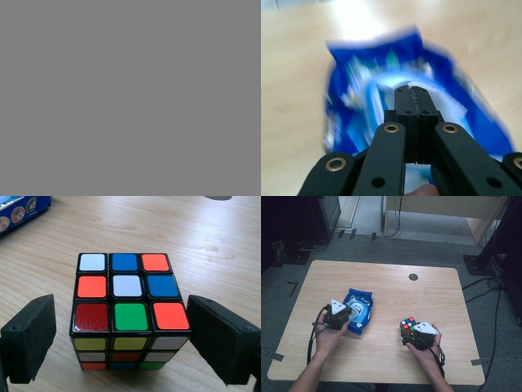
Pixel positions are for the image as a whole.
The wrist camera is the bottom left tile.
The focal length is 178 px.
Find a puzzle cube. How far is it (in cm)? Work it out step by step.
Location: (126, 306)
Endpoints: (72, 311), (184, 311)
Apparent span = 184 - 72 = 112 px
Real span: about 4.7 cm
Depth = focal length * real span / apparent span = 178 * 4.7 / 112 = 7.5 cm
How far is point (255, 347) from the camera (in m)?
0.061
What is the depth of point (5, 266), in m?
0.184
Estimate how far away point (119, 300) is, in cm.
7.7
